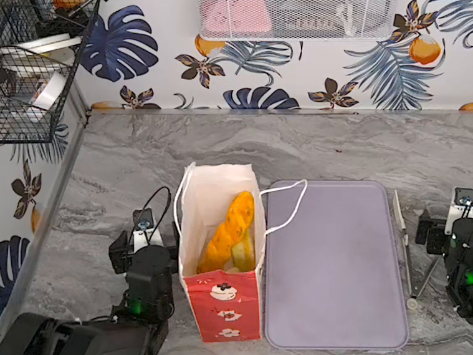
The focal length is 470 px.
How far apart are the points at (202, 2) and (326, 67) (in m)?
0.35
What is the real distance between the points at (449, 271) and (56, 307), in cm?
74.2
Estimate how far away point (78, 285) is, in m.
0.93
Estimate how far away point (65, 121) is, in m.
1.21
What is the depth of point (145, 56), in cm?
113.7
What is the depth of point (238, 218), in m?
0.85
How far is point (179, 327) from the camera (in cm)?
88.1
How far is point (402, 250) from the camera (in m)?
0.96
